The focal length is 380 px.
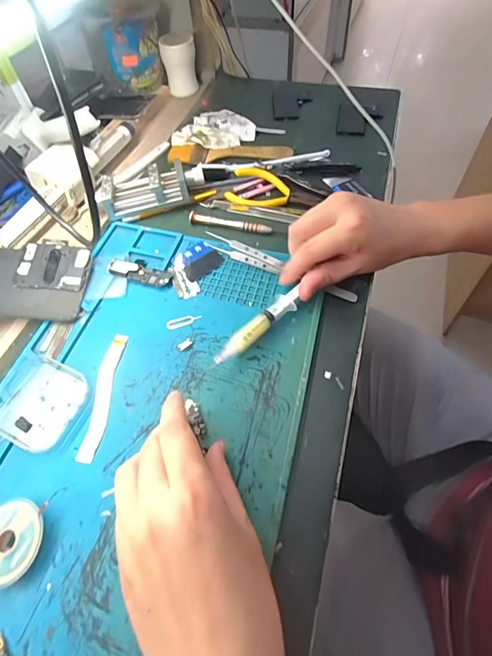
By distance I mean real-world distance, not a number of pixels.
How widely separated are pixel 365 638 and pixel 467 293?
0.89 meters

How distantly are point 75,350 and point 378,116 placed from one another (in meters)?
0.48

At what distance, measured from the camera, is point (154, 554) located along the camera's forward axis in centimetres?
21.7

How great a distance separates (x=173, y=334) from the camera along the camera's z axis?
35.3 cm

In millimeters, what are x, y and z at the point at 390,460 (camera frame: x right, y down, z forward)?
(196, 169, 589)

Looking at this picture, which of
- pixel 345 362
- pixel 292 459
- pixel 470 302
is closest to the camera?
pixel 292 459

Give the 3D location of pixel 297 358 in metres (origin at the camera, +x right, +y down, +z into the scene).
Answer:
(0.042, 0.020, 0.337)

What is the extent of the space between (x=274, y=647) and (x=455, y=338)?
1157 millimetres

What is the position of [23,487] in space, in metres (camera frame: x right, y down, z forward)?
(-0.162, 0.109, 0.301)

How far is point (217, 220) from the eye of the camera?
1.348 feet

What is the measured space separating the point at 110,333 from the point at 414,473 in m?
0.43

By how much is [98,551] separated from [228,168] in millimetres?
392

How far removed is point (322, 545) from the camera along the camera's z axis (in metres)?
0.28

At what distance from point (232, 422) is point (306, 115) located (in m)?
0.44

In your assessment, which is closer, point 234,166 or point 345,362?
point 345,362

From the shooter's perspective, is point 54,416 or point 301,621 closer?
point 301,621

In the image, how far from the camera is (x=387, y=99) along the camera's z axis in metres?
0.52

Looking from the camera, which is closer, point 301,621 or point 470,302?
point 301,621

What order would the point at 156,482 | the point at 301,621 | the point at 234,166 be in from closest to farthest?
the point at 156,482, the point at 301,621, the point at 234,166

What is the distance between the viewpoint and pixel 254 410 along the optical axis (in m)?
0.32

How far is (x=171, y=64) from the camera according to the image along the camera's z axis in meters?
0.51

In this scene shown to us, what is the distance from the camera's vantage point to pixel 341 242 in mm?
317

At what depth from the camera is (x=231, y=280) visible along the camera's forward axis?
1.246 ft
